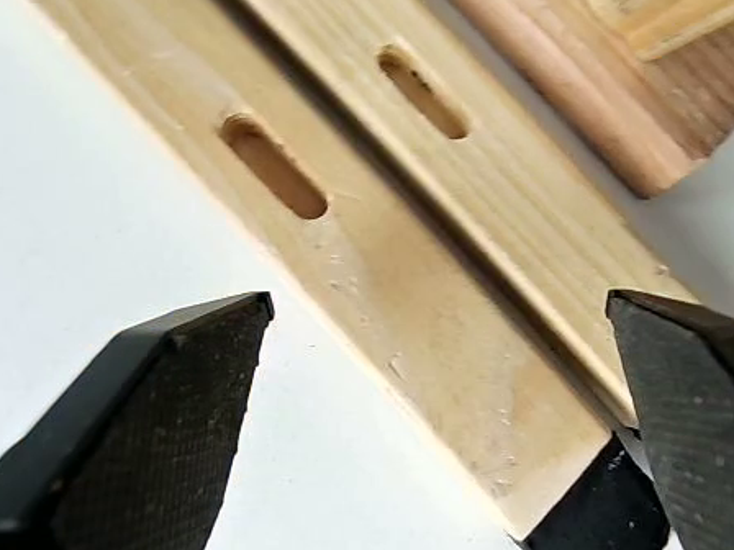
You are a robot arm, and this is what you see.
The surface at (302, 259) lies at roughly 12.4 cm from the camera.
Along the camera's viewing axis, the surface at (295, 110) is 13.0 cm out.
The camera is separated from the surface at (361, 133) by 13.6 cm.
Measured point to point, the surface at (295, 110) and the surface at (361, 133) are 1.8 cm apart.
